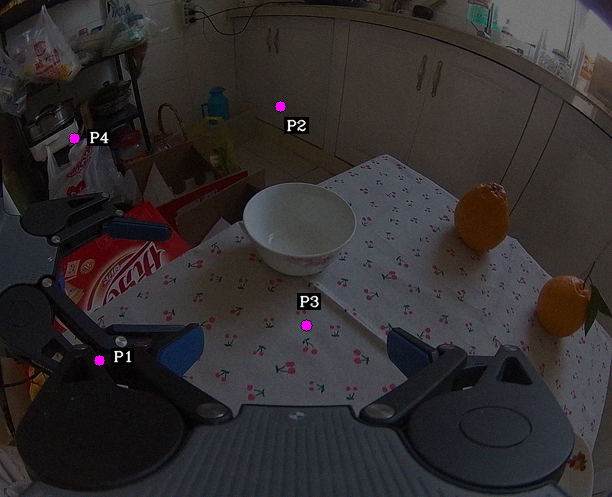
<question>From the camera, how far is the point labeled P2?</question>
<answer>The point labeled P2 lies at roughly 55.6 inches from the camera.</answer>
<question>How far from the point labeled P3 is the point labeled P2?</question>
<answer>The actual distance between the point labeled P2 and the point labeled P3 is close to 58.2 inches.</answer>
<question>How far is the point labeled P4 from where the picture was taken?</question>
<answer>The point labeled P4 has a depth from the camera of 32.6 inches.</answer>
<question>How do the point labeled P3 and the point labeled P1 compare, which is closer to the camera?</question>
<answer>Comparing how far the point labeled P3 and the point labeled P1 are from the camera, the nearer is the point labeled P1.</answer>
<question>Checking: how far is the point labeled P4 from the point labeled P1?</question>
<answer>In the real scene, the point labeled P4 and the point labeled P1 are separated by 49.7 inches, point to point.</answer>
